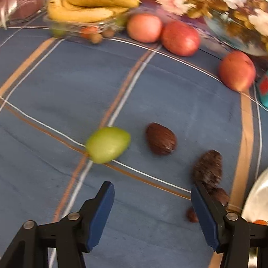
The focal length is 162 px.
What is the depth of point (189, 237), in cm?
16.7
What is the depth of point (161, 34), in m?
0.269
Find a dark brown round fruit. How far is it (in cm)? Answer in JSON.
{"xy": [160, 139], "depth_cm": 18.3}
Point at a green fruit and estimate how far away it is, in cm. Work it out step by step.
Pixel: (108, 144)
Edge pixels: (89, 157), (125, 130)
Apparent span = sqrt((125 - 89)**2 + (157 - 130)**2) = 45 px
Physical span ~ 5.0 cm
Distance = focal length * physical span / apparent span = 162 * 5.0 / 45 = 18.0 cm
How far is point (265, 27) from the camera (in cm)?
20.9
